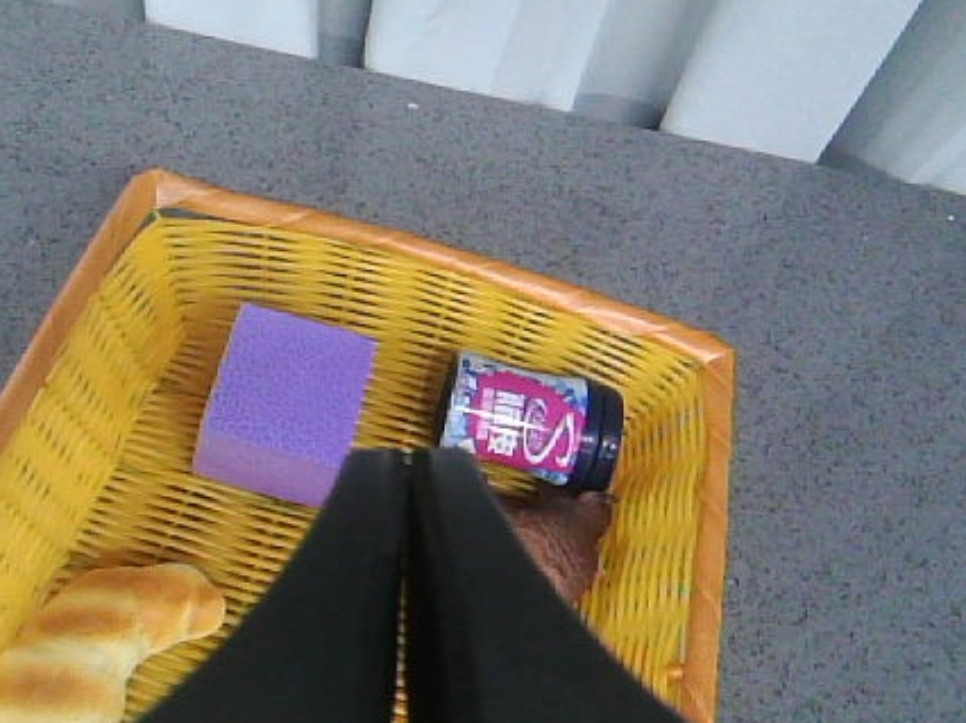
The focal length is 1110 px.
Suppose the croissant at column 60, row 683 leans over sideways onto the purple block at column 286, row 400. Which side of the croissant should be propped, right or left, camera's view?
right

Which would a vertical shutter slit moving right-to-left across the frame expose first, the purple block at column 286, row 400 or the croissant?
the purple block

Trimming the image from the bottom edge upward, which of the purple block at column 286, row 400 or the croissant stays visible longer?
the purple block

